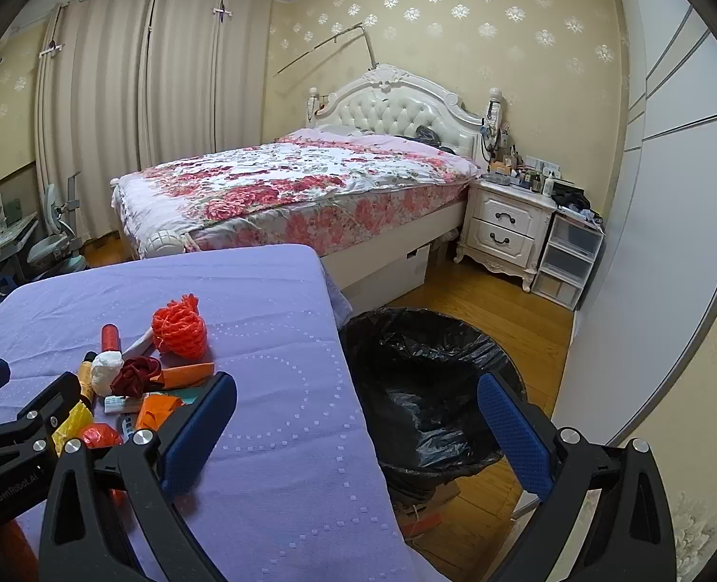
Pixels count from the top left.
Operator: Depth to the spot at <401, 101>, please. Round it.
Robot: I'd say 76in.
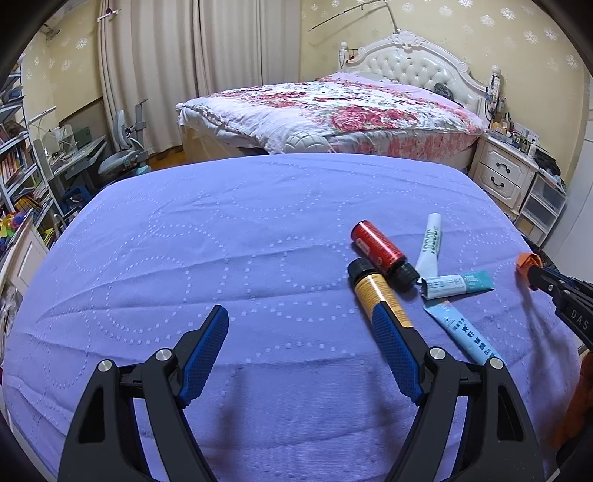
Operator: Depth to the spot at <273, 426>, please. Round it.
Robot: I'd say 4in.
